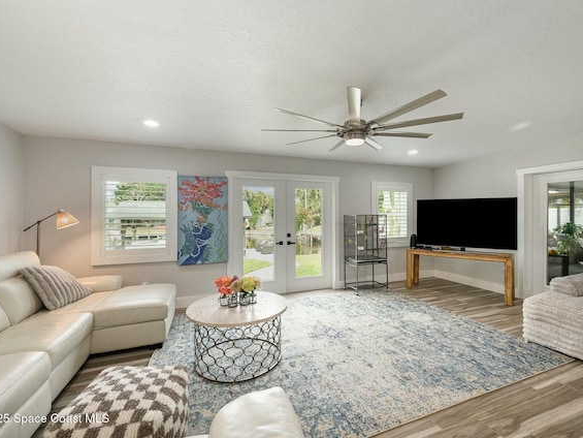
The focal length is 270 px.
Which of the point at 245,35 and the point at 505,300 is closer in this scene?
the point at 245,35

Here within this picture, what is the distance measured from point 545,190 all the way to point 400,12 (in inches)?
169

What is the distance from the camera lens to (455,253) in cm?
456

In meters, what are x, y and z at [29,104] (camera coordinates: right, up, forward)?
(-2.49, 1.09, 2.68)

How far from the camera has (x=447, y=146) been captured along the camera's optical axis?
13.4 ft

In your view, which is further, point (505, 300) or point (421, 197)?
point (421, 197)

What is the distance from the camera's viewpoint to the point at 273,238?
15.4 ft

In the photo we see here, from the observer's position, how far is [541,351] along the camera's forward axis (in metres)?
2.59

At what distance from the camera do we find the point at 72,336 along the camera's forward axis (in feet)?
7.36

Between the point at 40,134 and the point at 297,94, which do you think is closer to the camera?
the point at 297,94

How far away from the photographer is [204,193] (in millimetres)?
4244

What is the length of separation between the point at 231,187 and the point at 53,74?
251 cm

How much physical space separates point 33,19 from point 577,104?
4375mm

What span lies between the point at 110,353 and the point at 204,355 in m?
0.99

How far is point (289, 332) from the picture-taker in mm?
3211

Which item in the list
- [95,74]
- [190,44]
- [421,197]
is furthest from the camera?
[421,197]

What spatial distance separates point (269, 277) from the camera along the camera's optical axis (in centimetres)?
471

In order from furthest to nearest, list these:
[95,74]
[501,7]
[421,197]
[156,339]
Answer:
1. [421,197]
2. [156,339]
3. [95,74]
4. [501,7]

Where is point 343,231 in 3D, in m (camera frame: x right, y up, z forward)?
(1.01, -0.25, 5.16)

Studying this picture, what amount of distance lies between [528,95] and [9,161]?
5.58 metres

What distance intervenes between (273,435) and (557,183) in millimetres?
5119

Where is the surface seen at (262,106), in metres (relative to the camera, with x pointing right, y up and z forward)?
(-0.28, 1.10, 2.66)

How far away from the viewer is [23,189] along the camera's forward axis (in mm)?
3611
